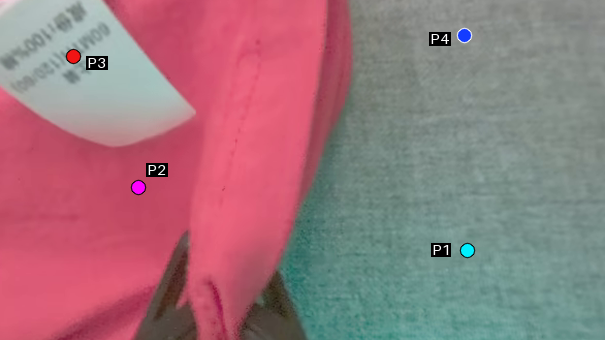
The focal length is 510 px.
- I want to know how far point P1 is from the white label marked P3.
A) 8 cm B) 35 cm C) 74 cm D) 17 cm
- A)
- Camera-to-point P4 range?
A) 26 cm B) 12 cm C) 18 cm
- B)
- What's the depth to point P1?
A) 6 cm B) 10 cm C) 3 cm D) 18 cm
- B)
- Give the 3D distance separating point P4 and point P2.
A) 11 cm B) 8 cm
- B)
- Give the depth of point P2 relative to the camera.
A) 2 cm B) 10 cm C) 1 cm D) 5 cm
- B)
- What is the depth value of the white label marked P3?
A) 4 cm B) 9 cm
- B)
